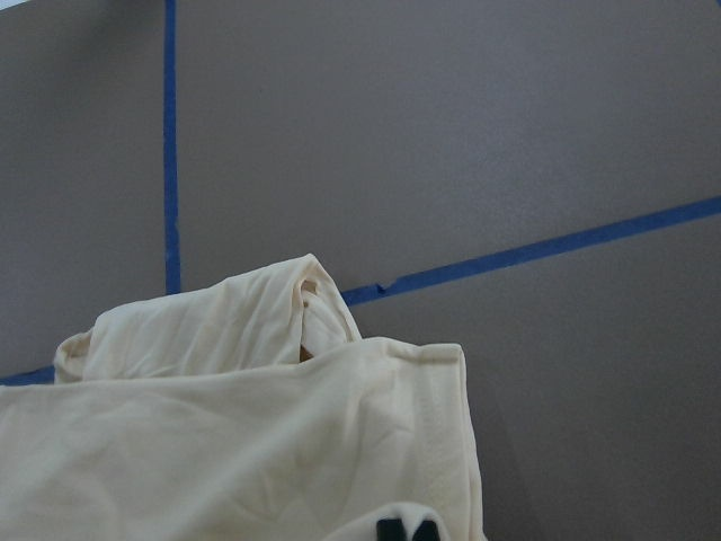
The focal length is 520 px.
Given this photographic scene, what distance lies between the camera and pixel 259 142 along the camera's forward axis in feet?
1.218

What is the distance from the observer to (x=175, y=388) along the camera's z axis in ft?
0.940

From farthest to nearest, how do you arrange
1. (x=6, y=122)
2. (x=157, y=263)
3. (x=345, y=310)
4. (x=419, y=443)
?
(x=6, y=122) → (x=157, y=263) → (x=345, y=310) → (x=419, y=443)

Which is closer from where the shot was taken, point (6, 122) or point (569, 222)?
point (569, 222)

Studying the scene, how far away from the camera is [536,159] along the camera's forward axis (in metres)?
0.321

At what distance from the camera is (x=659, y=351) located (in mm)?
258

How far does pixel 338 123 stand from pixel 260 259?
11.4cm

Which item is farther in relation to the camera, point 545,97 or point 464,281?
point 545,97

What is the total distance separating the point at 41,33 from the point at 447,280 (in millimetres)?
458

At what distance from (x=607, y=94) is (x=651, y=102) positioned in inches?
1.03

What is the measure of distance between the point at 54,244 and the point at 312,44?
24.1 centimetres

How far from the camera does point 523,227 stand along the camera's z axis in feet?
0.991

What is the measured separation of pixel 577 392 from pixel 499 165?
0.473 feet

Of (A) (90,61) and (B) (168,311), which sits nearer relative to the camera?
(B) (168,311)

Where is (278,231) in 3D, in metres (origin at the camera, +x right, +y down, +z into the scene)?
(-0.053, -0.024, 0.334)

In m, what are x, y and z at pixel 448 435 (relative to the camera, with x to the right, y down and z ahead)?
(0.040, 0.076, 0.238)

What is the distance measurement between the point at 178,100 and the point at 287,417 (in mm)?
273

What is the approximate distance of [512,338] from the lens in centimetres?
27.5

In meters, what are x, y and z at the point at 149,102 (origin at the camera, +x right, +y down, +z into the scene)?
(-0.169, -0.132, 0.413)

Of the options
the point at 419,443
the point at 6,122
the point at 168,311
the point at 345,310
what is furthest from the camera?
the point at 6,122

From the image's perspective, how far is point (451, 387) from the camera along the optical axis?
0.823 ft

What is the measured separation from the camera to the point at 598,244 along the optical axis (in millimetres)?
289

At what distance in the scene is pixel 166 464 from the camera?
268 mm
